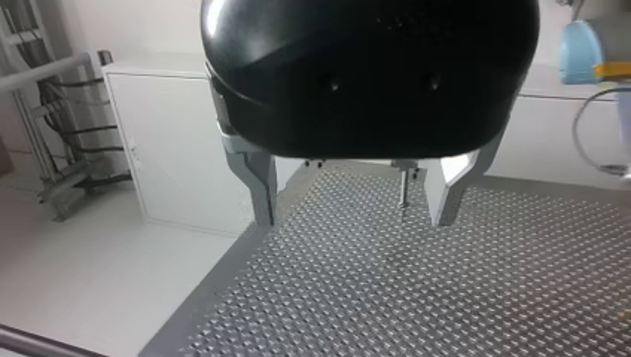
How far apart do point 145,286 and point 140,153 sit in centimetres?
55.4

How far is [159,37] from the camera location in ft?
6.00

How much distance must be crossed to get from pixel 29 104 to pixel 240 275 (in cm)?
196.3

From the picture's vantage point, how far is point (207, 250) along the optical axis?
6.502ft

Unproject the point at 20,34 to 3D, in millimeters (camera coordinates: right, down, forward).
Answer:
(-1254, -659, 1884)

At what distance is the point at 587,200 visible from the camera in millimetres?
836

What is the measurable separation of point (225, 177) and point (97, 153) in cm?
97.3

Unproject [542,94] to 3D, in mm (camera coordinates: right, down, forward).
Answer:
(593, -263, 1214)

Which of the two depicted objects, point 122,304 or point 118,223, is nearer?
point 122,304

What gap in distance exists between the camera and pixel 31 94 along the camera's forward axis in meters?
2.12

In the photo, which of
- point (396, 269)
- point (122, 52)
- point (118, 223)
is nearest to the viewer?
point (396, 269)

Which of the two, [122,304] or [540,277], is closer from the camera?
[540,277]

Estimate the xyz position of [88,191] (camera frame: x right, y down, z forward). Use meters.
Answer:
(-1.250, -0.008, 2.447)

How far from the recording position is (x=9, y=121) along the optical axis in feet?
7.86

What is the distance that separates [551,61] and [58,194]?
2.24 metres

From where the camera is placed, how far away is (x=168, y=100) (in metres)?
1.69

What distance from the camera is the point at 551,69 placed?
136.8cm

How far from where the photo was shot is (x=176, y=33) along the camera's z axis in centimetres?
179.0

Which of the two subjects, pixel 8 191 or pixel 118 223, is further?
pixel 8 191

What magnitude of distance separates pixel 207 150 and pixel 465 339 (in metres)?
1.37

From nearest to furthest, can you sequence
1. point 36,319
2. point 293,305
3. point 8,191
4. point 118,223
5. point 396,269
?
point 293,305 < point 396,269 < point 36,319 < point 118,223 < point 8,191

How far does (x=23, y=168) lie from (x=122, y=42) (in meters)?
1.20

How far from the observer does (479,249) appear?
0.72 meters
